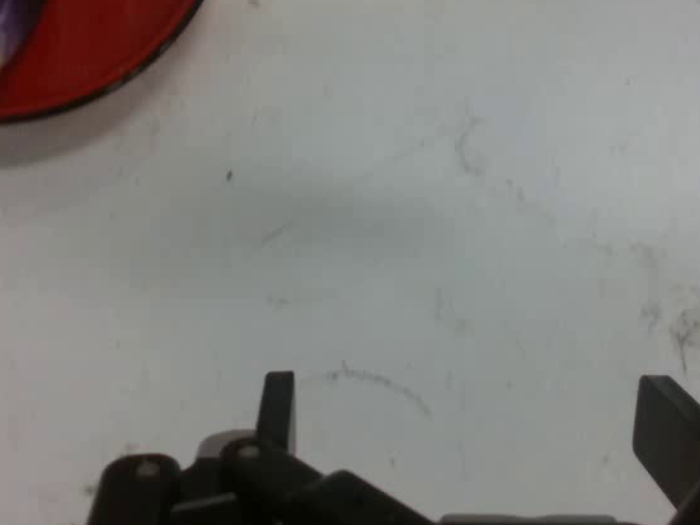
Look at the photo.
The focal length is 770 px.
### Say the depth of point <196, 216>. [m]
About 0.413 m.

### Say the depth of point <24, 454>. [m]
About 0.389 m.

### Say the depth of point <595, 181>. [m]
About 0.409 m.

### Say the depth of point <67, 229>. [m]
About 0.415 m.

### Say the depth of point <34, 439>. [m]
About 0.390 m.

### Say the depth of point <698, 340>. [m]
About 0.388 m.

